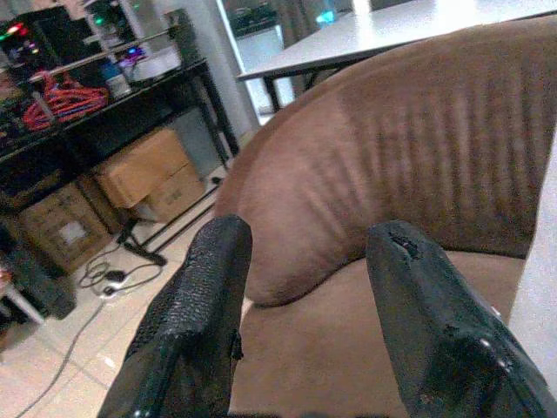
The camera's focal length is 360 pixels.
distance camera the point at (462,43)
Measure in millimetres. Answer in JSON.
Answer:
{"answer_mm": 612}
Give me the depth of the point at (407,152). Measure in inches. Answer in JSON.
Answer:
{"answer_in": 25.4}
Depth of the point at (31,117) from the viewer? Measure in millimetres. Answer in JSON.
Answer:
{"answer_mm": 1398}
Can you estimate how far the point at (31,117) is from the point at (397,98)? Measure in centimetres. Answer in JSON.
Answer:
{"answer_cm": 143.5}
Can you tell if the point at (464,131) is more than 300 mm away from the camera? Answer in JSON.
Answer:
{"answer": true}
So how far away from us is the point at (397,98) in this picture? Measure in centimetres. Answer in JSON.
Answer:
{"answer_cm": 64.5}
